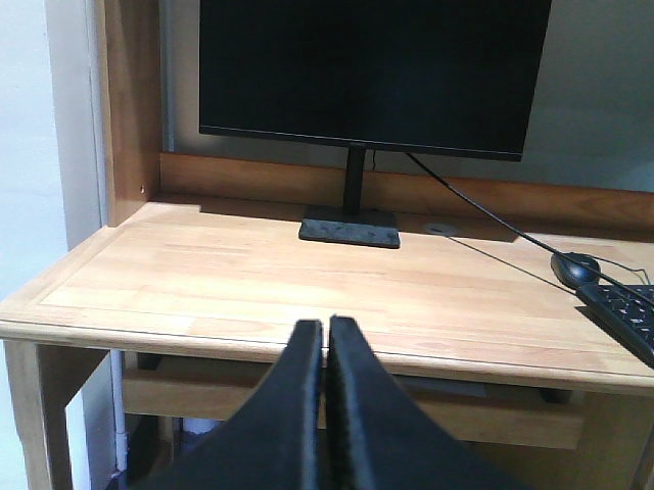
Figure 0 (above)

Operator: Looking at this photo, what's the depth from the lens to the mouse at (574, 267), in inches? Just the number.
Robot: 30.3
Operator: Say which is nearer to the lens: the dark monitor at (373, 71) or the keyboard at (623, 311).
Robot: keyboard
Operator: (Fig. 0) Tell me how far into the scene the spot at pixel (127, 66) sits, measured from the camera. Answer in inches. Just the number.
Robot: 31.7
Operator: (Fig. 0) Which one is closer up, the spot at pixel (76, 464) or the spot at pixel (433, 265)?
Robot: spot at pixel (433, 265)
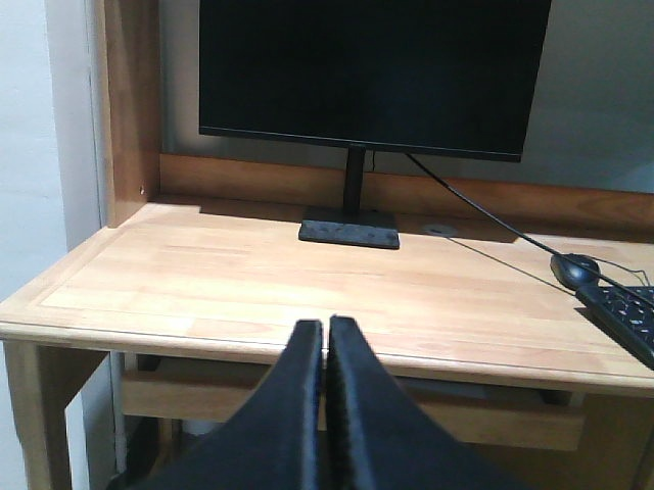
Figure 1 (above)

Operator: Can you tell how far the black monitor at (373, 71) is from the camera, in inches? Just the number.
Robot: 32.5
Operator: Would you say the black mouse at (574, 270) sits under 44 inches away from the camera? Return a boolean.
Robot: True
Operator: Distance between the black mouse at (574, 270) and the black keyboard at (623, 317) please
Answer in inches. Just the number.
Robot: 5.8
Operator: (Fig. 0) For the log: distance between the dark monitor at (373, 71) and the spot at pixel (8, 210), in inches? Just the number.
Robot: 24.6
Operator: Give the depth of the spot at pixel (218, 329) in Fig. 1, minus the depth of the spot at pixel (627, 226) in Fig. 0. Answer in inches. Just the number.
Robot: -19.2
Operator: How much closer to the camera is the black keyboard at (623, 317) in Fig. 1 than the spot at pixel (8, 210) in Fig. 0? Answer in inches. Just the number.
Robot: 7.5
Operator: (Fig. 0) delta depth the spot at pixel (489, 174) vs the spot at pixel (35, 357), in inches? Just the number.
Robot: 19.6
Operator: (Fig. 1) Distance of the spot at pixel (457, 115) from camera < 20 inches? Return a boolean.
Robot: False
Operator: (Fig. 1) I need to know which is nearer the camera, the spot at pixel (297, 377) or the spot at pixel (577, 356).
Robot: spot at pixel (297, 377)
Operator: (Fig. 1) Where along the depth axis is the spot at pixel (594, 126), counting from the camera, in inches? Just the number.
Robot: 40.8
